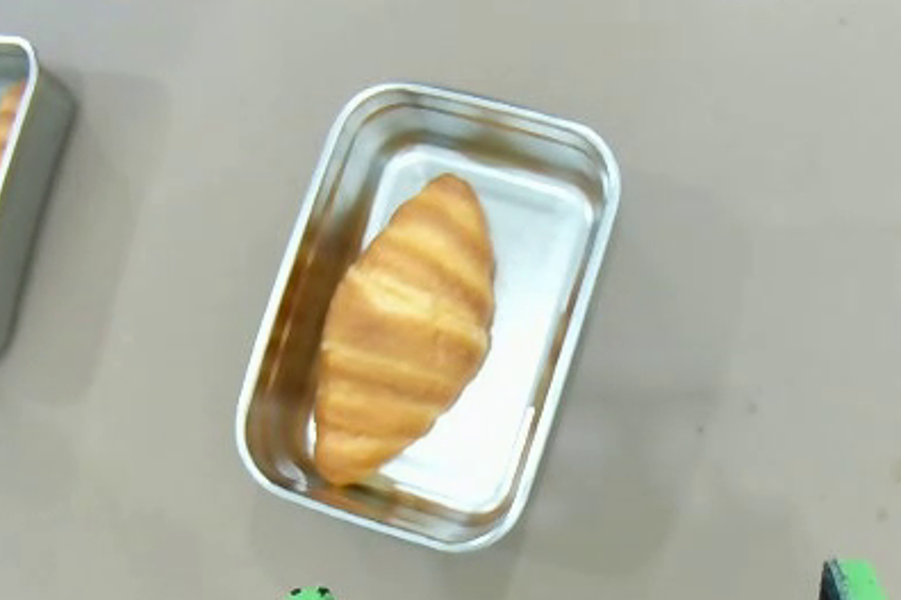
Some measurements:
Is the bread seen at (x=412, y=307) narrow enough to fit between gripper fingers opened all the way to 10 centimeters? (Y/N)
Y
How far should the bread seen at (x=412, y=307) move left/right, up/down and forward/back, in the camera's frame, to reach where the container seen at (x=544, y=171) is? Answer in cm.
5.3 centimeters to the right, 7.1 centimeters up, 4.6 centimeters forward
